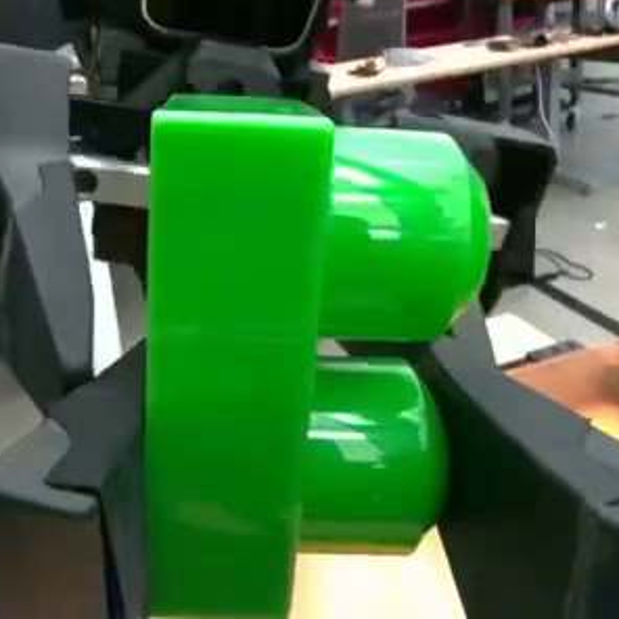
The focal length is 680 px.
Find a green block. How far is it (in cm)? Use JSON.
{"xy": [241, 155], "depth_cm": 7.2}
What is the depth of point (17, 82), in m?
0.13
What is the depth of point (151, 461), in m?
0.08
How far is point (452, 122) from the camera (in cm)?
17.8
